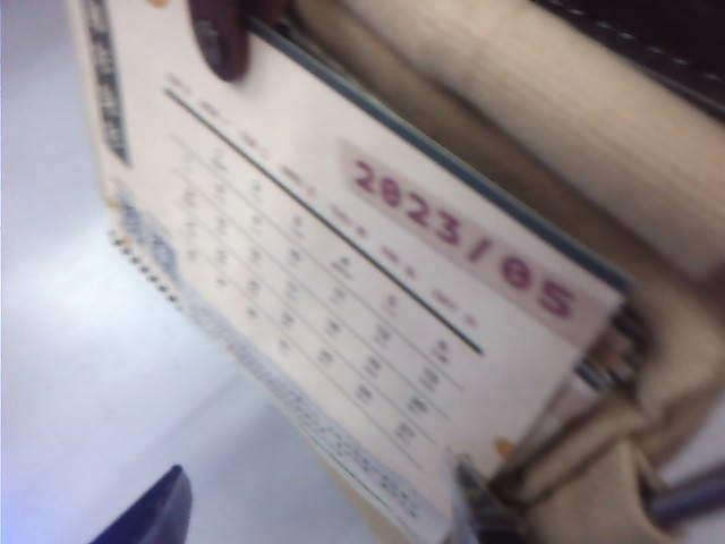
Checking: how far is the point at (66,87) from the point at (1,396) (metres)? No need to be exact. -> roughly 0.16 metres
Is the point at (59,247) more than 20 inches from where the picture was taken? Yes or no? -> no
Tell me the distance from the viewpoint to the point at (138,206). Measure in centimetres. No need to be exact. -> I'd estimate 17 centimetres.
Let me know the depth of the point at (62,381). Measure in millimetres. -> Roughly 202 millimetres from the viewpoint.
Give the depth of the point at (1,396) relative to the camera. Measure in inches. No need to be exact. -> Approximately 8 inches.
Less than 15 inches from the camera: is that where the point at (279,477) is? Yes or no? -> yes
